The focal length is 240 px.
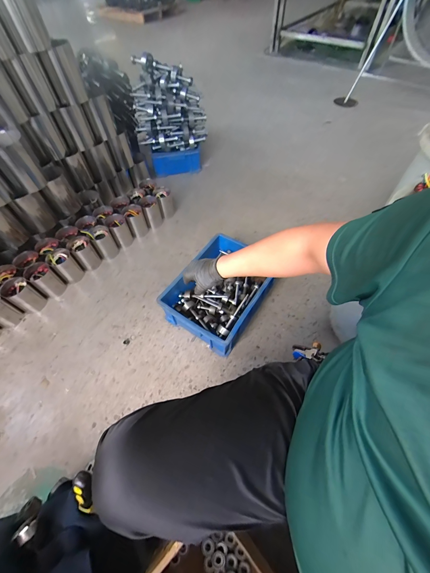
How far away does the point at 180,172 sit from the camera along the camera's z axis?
139.7 centimetres

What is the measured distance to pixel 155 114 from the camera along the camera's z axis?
1.162 meters

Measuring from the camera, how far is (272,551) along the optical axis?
0.626 meters

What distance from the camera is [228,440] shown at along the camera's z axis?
0.340 metres

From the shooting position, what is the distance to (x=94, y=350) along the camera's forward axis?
2.844ft

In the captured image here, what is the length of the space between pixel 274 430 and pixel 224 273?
1.147 ft

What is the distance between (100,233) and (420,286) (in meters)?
1.090

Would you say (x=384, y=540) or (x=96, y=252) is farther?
(x=96, y=252)

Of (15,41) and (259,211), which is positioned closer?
(15,41)

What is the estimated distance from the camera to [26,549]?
0.453m

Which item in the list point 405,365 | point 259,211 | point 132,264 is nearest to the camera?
point 405,365

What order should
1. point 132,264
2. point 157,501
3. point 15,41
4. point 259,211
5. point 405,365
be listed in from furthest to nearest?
point 259,211 → point 132,264 → point 15,41 → point 157,501 → point 405,365

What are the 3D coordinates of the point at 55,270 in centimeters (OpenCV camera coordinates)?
(-62.8, -6.4, 93.8)

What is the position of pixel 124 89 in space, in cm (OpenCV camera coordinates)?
(-45.3, -98.2, 119.0)

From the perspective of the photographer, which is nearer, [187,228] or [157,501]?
[157,501]

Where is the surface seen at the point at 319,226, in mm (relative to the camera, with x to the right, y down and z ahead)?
(185, -107, 423)

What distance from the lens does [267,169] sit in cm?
161.4

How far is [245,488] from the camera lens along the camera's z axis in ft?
1.065

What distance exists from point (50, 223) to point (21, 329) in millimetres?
432

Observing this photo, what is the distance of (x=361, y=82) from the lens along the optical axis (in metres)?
1.703

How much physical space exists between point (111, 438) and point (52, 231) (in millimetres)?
970

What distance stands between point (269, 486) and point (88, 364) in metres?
0.729

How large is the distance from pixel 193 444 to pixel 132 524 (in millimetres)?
107
